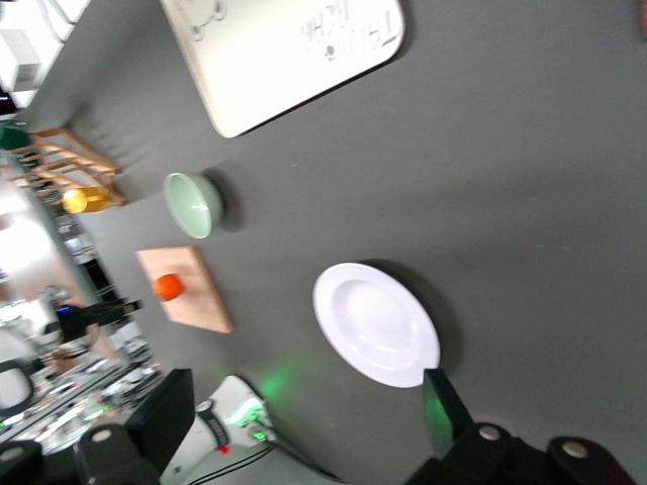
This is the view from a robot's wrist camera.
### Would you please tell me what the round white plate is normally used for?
It is normally used for serving or holding food.

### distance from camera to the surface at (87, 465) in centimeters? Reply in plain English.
Approximately 9.6 cm.

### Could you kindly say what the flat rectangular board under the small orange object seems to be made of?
It seems to be made of wood.

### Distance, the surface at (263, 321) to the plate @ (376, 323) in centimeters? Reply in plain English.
Roughly 33.2 cm in a straight line.

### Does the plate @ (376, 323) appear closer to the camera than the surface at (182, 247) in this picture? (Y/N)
Y

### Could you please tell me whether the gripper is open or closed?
It is open.

